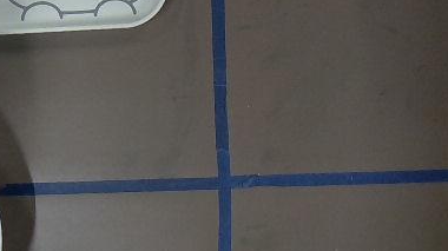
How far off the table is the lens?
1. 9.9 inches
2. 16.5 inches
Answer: 2
